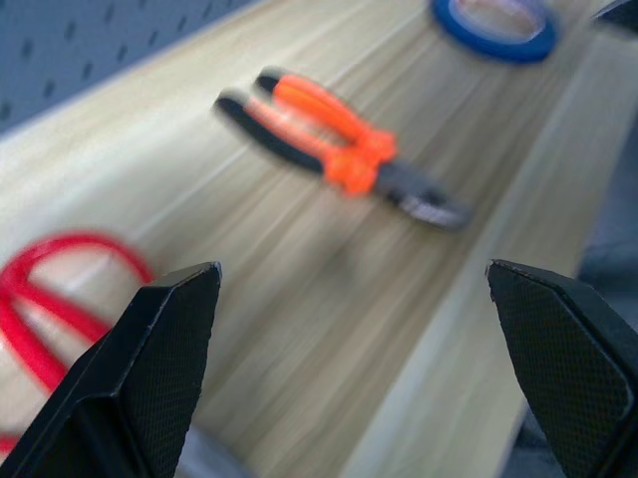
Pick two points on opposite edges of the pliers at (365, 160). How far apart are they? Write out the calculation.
Physical size ~ 13.8 cm
Edge pixels: (268, 102), (466, 221)
Apparent size = sqrt((466 - 268)**2 + (221 - 102)**2) = 231 px
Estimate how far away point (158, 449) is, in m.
0.067
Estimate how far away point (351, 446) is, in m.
0.157
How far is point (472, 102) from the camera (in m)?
0.277
